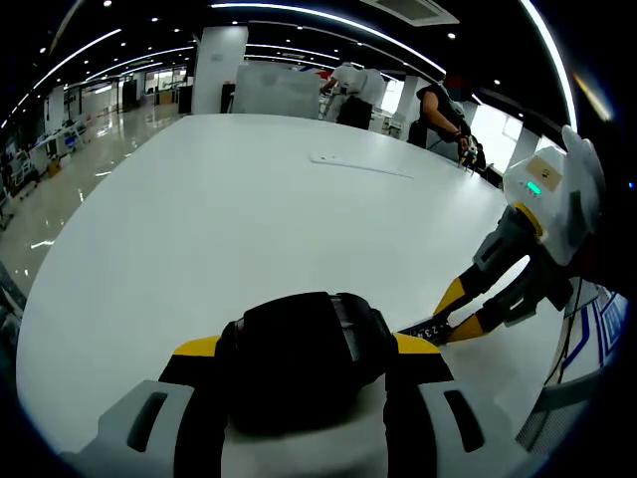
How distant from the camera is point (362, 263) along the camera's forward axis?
0.763ft

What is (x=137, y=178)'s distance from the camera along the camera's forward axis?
277 millimetres

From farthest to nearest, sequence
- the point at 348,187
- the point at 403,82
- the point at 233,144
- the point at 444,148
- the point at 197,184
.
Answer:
the point at 403,82 > the point at 444,148 > the point at 233,144 > the point at 348,187 > the point at 197,184

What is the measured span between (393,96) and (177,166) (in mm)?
6961

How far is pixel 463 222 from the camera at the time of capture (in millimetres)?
403

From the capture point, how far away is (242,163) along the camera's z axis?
1.209ft

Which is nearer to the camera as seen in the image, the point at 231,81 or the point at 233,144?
the point at 233,144

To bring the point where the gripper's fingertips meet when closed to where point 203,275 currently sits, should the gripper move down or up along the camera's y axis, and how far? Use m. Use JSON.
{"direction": "up", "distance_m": 0.028}

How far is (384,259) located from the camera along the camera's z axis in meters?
0.245

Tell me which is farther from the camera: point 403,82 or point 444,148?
point 403,82

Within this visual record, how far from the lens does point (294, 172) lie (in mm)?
376

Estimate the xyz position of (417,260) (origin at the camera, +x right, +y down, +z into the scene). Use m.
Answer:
(0.139, 0.024, 0.258)

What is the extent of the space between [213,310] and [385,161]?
1.988 ft

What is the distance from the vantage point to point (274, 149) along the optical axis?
1.499 ft

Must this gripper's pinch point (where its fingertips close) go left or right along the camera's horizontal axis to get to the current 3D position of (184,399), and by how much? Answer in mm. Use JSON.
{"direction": "left", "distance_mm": 48}

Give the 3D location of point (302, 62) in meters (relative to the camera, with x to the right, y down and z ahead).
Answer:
(-0.341, -5.344, 4.522)

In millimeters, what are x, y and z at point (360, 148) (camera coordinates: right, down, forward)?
(154, -307, 628)

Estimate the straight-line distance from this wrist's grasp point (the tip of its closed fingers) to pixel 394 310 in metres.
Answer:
0.109

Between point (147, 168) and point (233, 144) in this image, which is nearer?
point (147, 168)

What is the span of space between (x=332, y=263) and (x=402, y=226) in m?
0.159

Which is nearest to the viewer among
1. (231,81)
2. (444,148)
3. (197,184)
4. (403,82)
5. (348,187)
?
(197,184)

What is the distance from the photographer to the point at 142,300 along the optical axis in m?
0.138

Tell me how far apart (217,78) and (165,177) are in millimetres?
5308

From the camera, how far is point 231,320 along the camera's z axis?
0.501 ft

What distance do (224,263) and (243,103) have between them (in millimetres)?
1011

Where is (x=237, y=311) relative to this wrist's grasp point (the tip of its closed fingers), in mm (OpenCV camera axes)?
(-67, -2, 45)

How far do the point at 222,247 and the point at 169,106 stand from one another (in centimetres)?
561.3
